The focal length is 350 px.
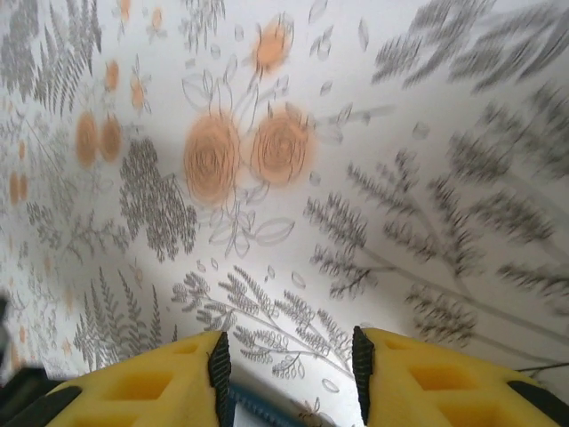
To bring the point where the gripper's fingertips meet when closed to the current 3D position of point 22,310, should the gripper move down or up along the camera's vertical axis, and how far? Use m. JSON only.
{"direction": "down", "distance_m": 0.073}

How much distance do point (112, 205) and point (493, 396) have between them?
0.224m

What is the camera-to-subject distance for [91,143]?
243 millimetres

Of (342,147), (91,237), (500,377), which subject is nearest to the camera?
(500,377)

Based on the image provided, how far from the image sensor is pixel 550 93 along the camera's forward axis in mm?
77

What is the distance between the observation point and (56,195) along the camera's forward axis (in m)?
0.294

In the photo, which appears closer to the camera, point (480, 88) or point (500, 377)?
point (500, 377)

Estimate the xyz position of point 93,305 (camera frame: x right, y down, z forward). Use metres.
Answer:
(-0.140, 0.067, 0.249)

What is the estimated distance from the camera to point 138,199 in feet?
0.659

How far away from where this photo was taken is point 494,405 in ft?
0.188

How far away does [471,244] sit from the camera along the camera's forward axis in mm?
88

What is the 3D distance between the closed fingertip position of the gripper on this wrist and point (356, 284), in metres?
0.030

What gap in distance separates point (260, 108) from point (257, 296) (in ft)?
0.244

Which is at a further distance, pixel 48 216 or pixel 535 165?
pixel 48 216

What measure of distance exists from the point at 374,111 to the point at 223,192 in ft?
0.244

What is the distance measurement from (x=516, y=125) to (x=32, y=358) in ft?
1.508

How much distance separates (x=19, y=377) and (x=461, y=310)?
19.1cm

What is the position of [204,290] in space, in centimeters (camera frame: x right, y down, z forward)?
(-3.9, 3.6, 16.2)

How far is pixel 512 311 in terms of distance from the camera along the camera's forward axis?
0.271 feet

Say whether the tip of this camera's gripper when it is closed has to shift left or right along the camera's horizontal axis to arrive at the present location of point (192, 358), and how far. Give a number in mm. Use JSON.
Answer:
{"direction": "left", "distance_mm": 21}

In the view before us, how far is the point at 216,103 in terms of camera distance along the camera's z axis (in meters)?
0.152

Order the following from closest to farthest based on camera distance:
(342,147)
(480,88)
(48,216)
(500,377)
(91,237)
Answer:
(500,377), (480,88), (342,147), (91,237), (48,216)

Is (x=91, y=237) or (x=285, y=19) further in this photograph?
(x=91, y=237)

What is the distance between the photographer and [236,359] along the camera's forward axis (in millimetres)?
149

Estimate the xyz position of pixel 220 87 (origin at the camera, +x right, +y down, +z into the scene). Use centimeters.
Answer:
(-2.9, -5.4, 15.0)

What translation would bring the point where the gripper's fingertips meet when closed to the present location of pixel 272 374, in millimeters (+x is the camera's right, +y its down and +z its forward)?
(-7, 27, 42)

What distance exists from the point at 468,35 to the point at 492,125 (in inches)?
0.96
